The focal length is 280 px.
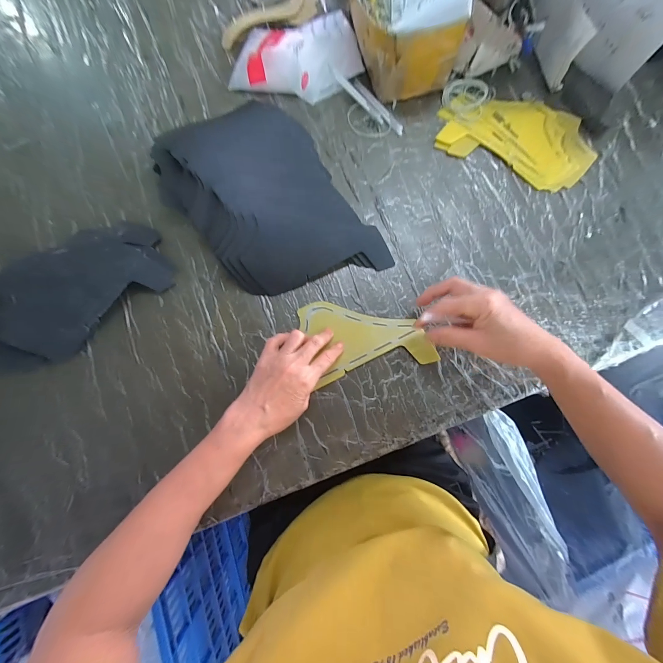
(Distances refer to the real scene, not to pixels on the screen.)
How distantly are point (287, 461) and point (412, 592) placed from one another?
17.7cm

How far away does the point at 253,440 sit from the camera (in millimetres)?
290

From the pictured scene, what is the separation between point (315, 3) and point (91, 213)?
486mm

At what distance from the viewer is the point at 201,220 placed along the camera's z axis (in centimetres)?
36.2

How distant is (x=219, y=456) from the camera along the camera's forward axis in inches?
10.94

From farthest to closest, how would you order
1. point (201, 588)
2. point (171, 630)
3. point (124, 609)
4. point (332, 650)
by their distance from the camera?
point (201, 588)
point (171, 630)
point (124, 609)
point (332, 650)

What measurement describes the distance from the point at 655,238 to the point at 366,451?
0.487 metres

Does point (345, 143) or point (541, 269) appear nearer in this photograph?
point (541, 269)

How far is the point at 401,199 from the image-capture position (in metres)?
0.410

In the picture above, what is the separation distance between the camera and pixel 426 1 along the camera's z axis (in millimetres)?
362

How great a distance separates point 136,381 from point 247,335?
15.2 cm

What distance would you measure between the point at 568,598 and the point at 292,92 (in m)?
0.923

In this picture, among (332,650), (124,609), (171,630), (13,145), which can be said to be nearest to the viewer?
(332,650)

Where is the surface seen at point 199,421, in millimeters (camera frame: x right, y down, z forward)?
(-170, 115, 360)

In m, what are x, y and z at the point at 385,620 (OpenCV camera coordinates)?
(0.041, 0.222, 0.215)

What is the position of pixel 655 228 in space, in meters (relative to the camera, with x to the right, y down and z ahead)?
(0.443, -0.140, 0.384)

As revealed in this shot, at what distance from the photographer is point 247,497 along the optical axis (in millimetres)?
343

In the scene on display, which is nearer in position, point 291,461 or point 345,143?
point 291,461

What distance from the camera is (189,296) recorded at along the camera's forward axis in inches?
15.28

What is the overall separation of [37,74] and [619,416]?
89.2 cm

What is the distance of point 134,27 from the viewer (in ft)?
1.472

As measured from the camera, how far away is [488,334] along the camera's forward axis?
0.286 meters

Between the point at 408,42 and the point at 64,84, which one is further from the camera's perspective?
the point at 64,84
